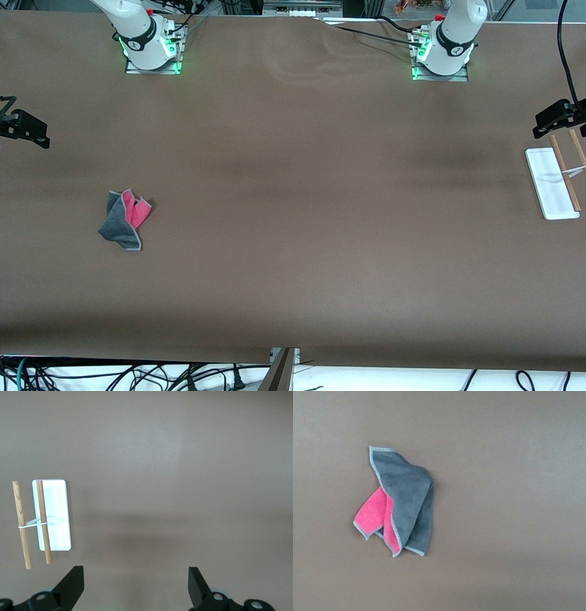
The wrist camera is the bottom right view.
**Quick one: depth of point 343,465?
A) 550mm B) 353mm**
A

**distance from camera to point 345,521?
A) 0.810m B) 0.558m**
B

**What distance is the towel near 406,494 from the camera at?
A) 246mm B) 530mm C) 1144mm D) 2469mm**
B

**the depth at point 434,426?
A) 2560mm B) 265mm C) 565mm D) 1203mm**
C

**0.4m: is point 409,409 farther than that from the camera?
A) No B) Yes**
B

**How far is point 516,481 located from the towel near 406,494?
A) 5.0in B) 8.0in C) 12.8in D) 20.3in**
B

